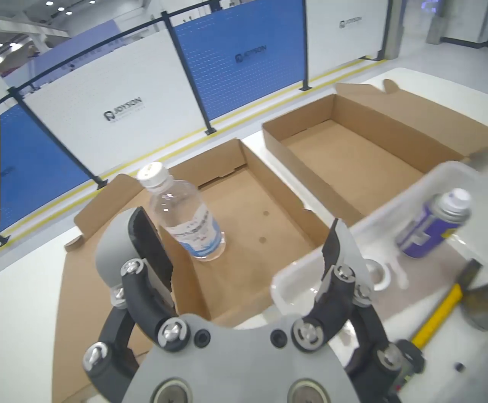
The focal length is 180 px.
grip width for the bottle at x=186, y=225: 6 cm
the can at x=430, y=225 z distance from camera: 20 cm
